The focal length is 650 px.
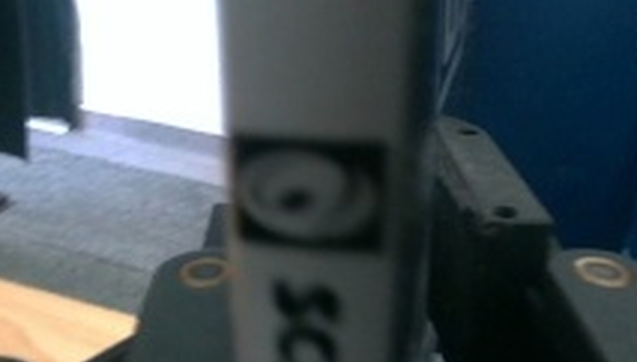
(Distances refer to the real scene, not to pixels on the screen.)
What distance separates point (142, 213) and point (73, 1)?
622 millimetres

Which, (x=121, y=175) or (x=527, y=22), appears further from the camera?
(x=121, y=175)

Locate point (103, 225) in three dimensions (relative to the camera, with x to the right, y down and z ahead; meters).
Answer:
(-0.505, 0.103, 1.528)

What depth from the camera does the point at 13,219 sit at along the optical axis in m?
1.508

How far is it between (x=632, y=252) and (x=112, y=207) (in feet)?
4.985

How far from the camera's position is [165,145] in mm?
1889

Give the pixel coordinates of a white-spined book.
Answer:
[327, 73]

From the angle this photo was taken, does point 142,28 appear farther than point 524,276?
Yes

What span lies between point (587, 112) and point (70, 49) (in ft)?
5.814

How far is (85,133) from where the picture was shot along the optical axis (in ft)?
6.285

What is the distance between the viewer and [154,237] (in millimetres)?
1499

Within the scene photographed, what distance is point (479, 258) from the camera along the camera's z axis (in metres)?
0.075

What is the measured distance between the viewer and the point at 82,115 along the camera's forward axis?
1.907m

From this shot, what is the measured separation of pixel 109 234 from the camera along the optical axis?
149.9 centimetres

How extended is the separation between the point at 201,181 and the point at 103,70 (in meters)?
0.450

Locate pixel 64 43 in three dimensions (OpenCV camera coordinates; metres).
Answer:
(-0.696, -0.377, 1.743)

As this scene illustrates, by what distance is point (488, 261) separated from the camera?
0.245ft

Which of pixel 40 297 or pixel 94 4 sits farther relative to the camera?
pixel 94 4
